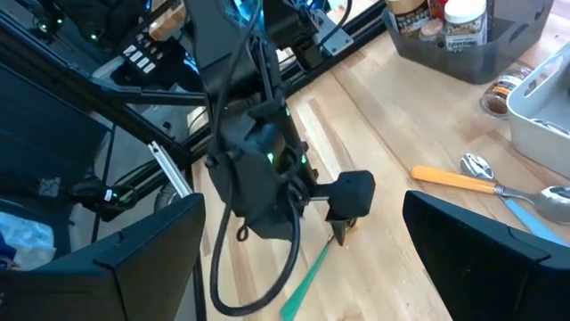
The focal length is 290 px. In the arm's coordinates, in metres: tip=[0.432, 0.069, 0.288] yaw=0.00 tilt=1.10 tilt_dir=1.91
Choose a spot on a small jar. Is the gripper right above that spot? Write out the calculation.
Small jar: pixel (466, 12)
Where the gripper would land: (444, 314)
Gap right in the picture ~ 0.138 m
Gap up in the picture ~ 0.310 m
Picture right, in the arm's axes = (cos(yaw), sin(yaw)) = (cos(0.00), sin(0.00)) = (1.000, 0.000)
Picture up, in the arm's axes = (-sin(yaw), cos(yaw)) = (0.000, 1.000)
Move = gap right * picture right + gap up * picture up = 0.138 * (1.000, 0.000) + 0.310 * (0.000, 1.000) = (0.138, 0.310) m
Target = tip + move = (0.432, 0.069) + (0.138, 0.310) = (0.570, 0.379) m
Length of the move = sqrt(0.138**2 + 0.310**2) = 0.339 m
Lined up (within 0.02 m)? 0.339 >= 0.02, so no
